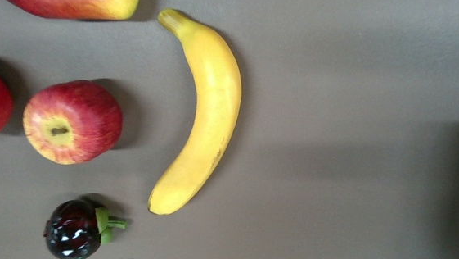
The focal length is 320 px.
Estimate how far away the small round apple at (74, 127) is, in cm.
25.8
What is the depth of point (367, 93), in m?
0.285
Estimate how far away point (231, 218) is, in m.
0.344
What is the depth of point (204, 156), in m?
0.276
